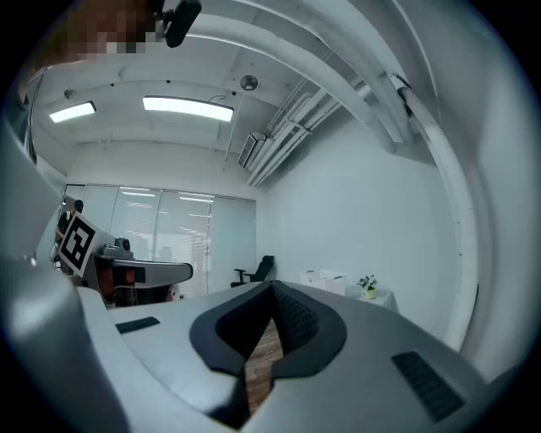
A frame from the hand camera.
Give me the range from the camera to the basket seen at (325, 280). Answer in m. 0.815 meters
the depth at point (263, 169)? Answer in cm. 264.2 centimeters
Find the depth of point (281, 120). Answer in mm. 1829 millimeters
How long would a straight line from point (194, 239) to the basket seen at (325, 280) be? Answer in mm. 2566 millimeters
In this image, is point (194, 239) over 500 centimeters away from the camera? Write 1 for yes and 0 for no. 0
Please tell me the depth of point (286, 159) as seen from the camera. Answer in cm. 259.5 centimeters
